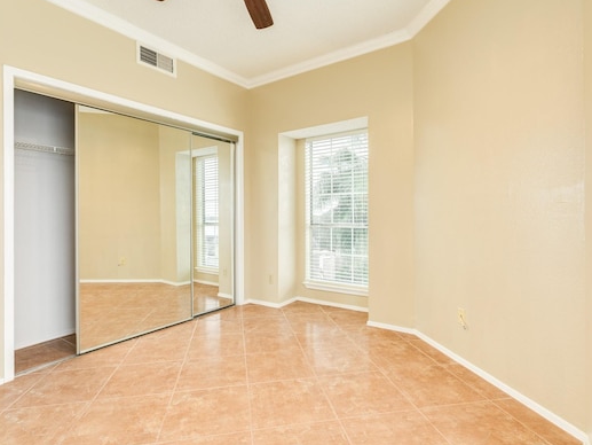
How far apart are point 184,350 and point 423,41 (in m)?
3.48

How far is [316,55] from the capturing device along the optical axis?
3490 millimetres

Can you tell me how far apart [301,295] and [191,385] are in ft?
7.59

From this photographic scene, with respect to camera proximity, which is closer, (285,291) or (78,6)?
(78,6)

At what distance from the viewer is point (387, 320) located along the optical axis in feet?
10.7

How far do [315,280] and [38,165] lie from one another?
3.23 m

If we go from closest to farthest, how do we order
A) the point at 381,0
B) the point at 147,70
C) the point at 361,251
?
1. the point at 381,0
2. the point at 147,70
3. the point at 361,251

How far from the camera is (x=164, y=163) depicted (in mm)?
3240

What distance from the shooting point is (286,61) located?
3.61 meters

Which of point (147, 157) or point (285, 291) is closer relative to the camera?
point (147, 157)

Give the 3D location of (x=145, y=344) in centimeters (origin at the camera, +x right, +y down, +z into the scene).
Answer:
(-137, 111, 286)

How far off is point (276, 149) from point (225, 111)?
2.57 feet

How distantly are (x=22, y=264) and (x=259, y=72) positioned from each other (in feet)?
10.4

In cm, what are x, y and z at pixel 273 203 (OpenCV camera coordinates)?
(-30, -25, 405)

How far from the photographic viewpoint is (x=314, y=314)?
3735mm

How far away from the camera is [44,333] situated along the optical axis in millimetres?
2851

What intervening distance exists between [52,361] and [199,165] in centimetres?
228

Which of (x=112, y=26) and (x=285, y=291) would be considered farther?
(x=285, y=291)

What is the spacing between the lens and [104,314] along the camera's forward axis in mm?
2855

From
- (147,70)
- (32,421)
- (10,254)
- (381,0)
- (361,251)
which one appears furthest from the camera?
(361,251)

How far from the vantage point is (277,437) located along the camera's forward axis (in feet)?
5.46

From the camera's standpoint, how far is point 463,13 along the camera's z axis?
2.35 metres

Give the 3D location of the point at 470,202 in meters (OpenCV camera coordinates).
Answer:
(1.29, -0.15, 2.34)
